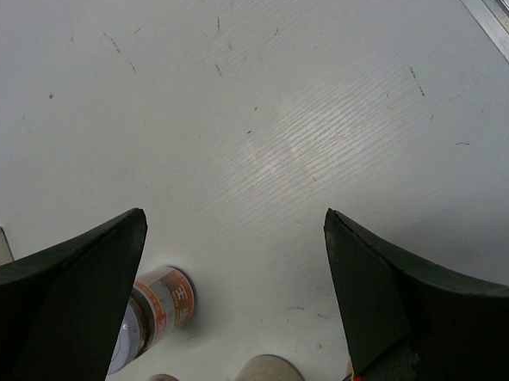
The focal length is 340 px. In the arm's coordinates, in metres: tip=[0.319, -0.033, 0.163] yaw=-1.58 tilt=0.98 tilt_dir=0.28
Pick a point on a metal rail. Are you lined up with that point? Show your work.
Metal rail: at (489, 10)
Where the gripper would land if lowered vertically: (312, 205)
Error right in the image ~ 0.133 m
Error up in the image ~ 0.150 m
Image right, in the arm's axes = (cos(yaw), sin(yaw)) = (cos(-1.58), sin(-1.58)) = (-0.009, -1.000)
Image up, in the arm's axes = (-sin(yaw), cos(yaw)) = (1.000, -0.009)
Move = error right * image right + error up * image up = 0.133 * (-0.009, -1.000) + 0.150 * (1.000, -0.009) = (0.149, -0.134) m
Target = tip + move = (0.319, -0.033) + (0.149, -0.134) = (0.468, -0.167) m
Distance to move = sqrt(0.149**2 + (-0.134)**2) = 0.200 m
Lined up (within 0.02 m)? 0.200 >= 0.02, so no
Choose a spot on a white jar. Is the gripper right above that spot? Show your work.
White jar: at (159, 308)
Where the gripper would land if lowered vertically: (312, 205)
Error right in the image ~ -0.115 m
Error up in the image ~ -0.087 m
Image right, in the arm's axes = (cos(yaw), sin(yaw)) = (cos(-1.58), sin(-1.58)) = (-0.009, -1.000)
Image up, in the arm's axes = (-sin(yaw), cos(yaw)) = (1.000, -0.009)
Move = error right * image right + error up * image up = -0.115 * (-0.009, -1.000) + (-0.087) * (1.000, -0.009) = (-0.086, 0.116) m
Target = tip + move = (0.319, -0.033) + (-0.086, 0.116) = (0.233, 0.083) m
Distance to move = sqrt((-0.086)**2 + 0.116**2) = 0.144 m
Lined up (within 0.02 m)? 0.144 >= 0.02, so no
